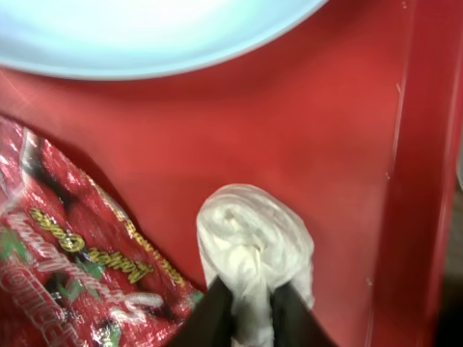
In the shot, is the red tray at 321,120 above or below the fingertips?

above

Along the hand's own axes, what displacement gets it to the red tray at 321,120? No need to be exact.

3 cm to the right; 4 cm up; 4 cm forward

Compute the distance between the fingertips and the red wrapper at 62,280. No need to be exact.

6 cm

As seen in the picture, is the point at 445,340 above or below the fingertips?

below

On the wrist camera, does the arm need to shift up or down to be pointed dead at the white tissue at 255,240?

up

